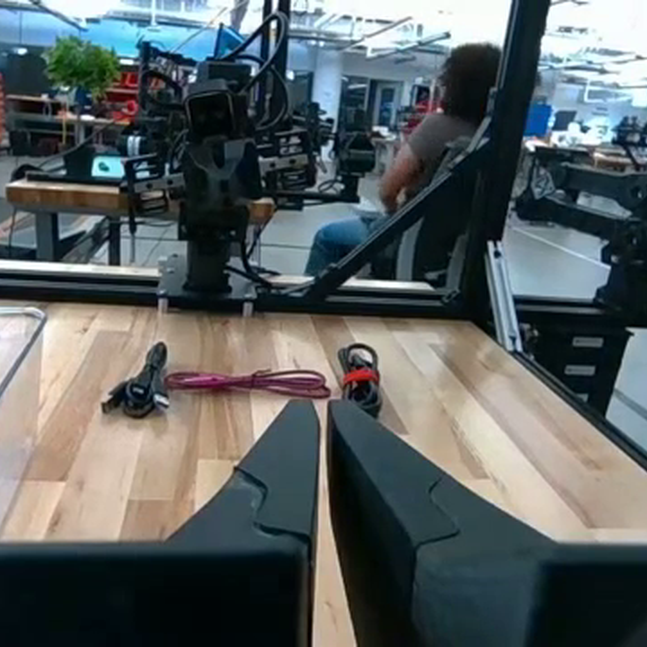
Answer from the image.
TCP lateral offset to the red strap located at x=363, y=374 (cm; use signs: + is right): 6
TCP advance needed to reach the red strap located at x=363, y=374 (cm): 39
